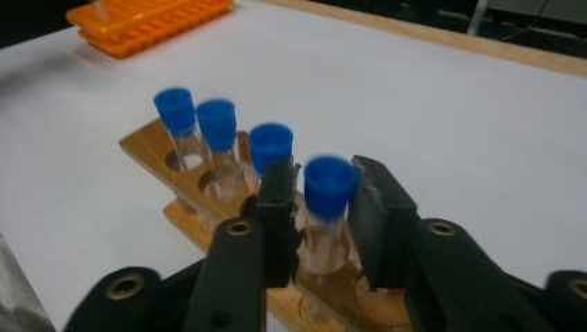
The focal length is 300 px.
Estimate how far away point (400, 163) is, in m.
0.27
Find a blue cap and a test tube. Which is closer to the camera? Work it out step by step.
Blue cap: at (328, 172), depth ≈ 9.1 cm
Test tube: at (173, 104), depth ≈ 13.2 cm
Compare the depths: 9.1 < 13.2
Closer to the camera: blue cap
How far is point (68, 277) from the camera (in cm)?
21.3
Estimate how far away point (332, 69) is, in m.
0.39
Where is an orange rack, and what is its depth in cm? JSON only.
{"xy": [125, 25], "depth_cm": 42.0}
